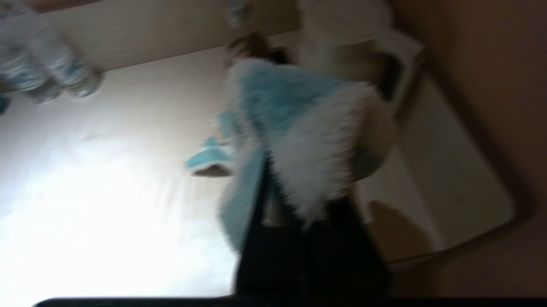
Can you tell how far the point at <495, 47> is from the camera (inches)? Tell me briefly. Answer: Maybe 10.1 in.
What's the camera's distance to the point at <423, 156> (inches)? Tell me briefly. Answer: Approximately 15.2 in.
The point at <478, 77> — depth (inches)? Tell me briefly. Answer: The point at <478, 77> sits about 11.2 in away.
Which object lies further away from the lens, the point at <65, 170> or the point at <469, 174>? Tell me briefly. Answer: The point at <65, 170> is further.
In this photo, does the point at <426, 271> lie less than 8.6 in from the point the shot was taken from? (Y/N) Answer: N.
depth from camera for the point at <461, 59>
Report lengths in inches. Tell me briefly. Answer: The depth is 11.9 in.
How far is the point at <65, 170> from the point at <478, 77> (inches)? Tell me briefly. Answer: It comes to 26.0 in.
